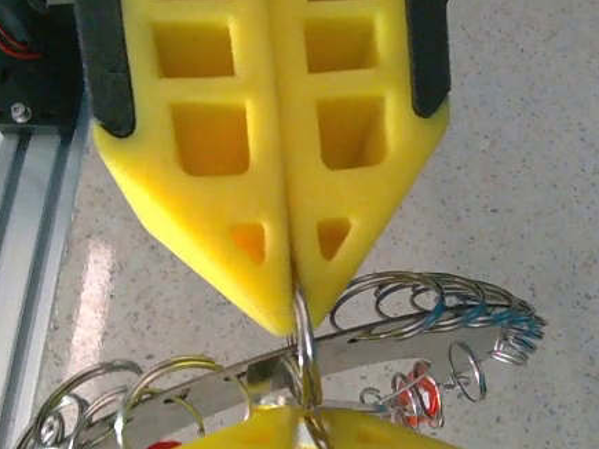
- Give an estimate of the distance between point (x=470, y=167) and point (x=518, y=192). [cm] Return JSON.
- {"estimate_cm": 3.9}
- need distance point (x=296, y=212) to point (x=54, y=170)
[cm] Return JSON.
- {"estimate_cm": 35.3}
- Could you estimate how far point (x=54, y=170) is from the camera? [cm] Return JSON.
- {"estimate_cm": 38.2}
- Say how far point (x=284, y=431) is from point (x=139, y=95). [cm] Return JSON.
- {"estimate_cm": 5.2}
